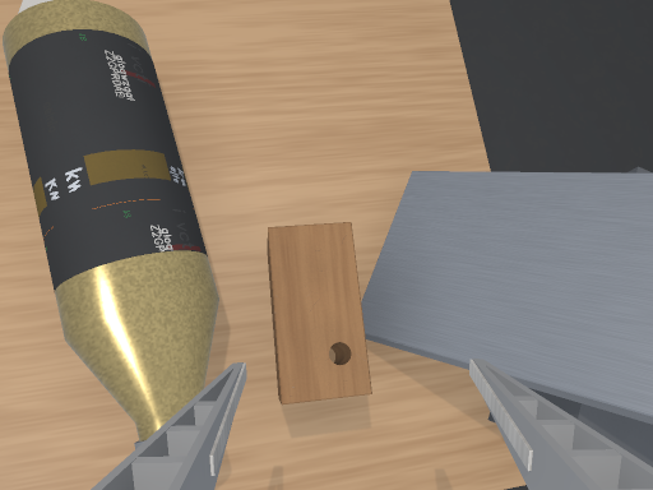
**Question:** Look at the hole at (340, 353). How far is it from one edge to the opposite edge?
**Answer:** 9 millimetres

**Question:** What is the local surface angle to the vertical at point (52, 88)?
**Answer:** 76 deg

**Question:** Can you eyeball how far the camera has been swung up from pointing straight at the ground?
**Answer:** 16 deg

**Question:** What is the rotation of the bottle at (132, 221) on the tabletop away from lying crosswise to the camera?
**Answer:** 72 deg

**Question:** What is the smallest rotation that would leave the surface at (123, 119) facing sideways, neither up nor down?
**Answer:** 62 deg

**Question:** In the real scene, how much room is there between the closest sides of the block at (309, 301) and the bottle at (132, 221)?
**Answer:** 22 millimetres

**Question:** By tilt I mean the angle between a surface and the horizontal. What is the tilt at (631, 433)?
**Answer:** 0 deg

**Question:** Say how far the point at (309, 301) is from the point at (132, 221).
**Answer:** 75 millimetres

